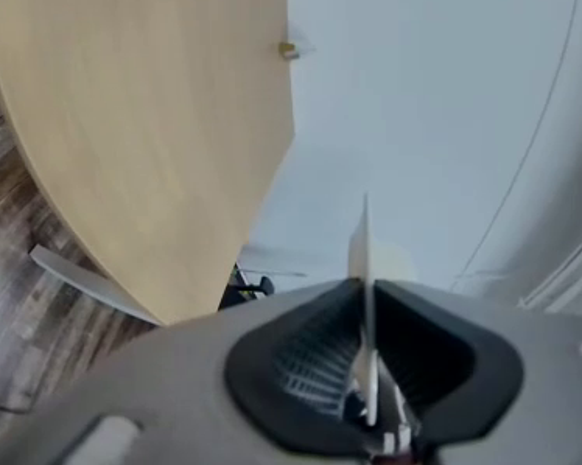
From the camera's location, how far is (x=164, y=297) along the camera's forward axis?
1.412ft

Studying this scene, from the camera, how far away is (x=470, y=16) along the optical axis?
432 mm

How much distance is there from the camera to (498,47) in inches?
18.53

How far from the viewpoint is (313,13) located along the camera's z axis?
0.606 meters

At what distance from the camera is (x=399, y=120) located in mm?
830

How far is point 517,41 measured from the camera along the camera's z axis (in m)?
0.419

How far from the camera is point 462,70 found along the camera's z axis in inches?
23.37

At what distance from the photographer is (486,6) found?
1.250 ft

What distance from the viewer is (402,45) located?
0.604 m
